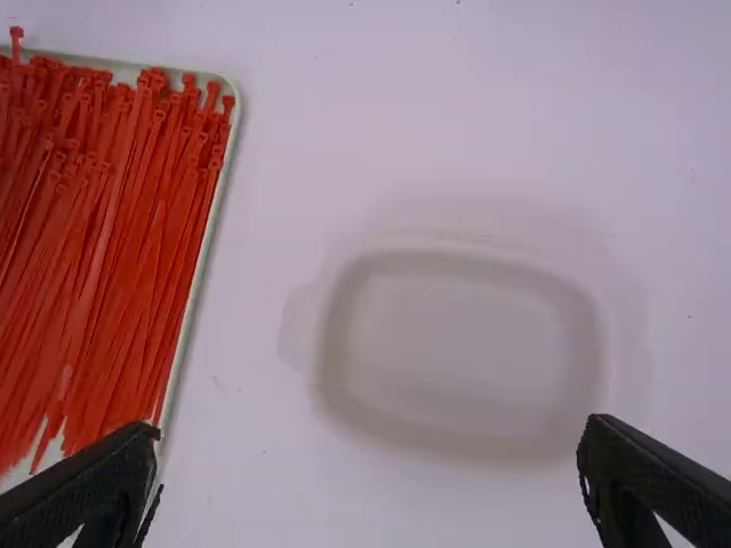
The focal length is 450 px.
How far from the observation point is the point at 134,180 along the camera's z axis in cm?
36.1

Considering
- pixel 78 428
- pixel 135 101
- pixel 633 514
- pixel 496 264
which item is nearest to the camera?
pixel 633 514

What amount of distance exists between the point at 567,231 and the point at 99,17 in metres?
0.443

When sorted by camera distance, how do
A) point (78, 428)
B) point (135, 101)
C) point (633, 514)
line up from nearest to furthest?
point (633, 514), point (78, 428), point (135, 101)

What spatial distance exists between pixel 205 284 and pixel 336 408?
14.1 cm

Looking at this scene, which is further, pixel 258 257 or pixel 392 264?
pixel 258 257

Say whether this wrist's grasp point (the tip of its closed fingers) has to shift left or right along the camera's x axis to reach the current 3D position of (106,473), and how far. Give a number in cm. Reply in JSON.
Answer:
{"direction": "left", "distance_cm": 4.6}

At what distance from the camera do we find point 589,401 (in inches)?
11.53

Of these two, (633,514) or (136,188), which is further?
(136,188)

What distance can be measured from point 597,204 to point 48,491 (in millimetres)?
360

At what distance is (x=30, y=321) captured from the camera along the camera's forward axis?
0.355 meters

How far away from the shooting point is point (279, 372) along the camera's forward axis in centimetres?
34.0

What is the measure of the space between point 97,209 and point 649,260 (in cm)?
43.1

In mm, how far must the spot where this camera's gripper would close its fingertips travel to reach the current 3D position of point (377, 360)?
240

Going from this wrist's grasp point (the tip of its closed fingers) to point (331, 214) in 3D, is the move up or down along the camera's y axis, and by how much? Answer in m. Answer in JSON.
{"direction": "up", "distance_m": 0.086}

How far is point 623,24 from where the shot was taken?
13.97 inches

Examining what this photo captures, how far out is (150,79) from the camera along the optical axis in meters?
0.369

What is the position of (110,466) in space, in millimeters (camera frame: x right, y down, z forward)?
(-46, 33, 79)

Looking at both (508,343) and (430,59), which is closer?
(508,343)

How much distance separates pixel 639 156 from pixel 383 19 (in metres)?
0.234

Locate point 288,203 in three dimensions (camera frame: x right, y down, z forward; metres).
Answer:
(-0.063, -0.060, 0.359)

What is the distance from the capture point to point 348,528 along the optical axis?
32.0 centimetres

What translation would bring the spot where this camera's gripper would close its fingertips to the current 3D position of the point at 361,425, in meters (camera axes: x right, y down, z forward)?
(-0.005, 0.072, 0.234)

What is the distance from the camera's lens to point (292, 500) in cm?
32.6

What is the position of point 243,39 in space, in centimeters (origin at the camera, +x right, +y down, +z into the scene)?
(-10.6, -20.7, 38.4)

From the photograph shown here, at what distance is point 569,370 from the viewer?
12.29 inches

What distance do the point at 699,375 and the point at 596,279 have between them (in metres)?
0.095
